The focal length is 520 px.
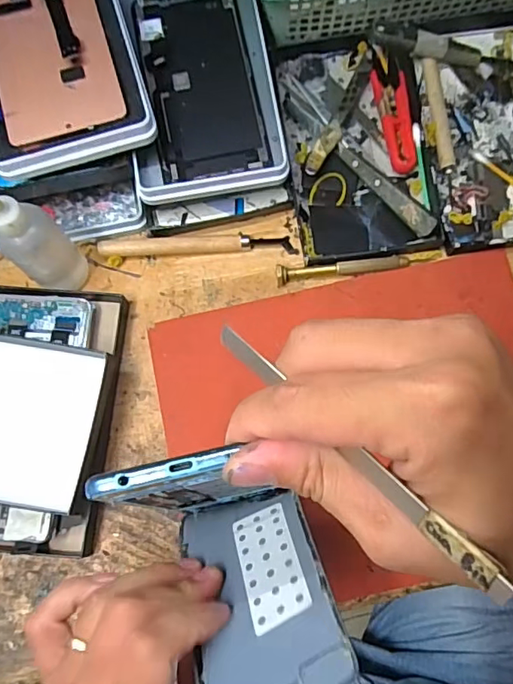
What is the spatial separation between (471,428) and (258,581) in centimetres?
15.1

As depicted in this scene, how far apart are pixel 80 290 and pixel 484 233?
0.286m

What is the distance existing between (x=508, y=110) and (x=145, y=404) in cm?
33.7

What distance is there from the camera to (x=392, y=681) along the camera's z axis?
1.378 ft

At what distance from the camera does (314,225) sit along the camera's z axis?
373mm

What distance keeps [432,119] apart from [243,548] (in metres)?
0.321

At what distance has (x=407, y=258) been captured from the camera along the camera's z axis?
36.5cm

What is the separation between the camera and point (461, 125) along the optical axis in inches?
15.35

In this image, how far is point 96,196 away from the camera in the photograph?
1.257ft

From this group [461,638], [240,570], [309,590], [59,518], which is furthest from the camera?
[461,638]

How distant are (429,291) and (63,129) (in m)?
0.251

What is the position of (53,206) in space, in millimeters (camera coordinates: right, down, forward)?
(-139, -92, 382)

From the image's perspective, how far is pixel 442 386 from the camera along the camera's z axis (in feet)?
0.444

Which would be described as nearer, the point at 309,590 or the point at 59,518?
the point at 309,590

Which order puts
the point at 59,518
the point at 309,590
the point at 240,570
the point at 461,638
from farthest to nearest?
the point at 461,638
the point at 59,518
the point at 240,570
the point at 309,590

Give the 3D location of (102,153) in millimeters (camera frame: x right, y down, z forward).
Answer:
(-93, -114, 339)

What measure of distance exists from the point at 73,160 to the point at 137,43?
10.9 centimetres

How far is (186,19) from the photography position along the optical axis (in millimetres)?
390

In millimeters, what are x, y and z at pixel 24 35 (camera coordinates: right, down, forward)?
(-143, -188, 354)

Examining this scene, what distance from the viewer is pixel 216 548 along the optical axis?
271 millimetres

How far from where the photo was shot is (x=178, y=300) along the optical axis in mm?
377
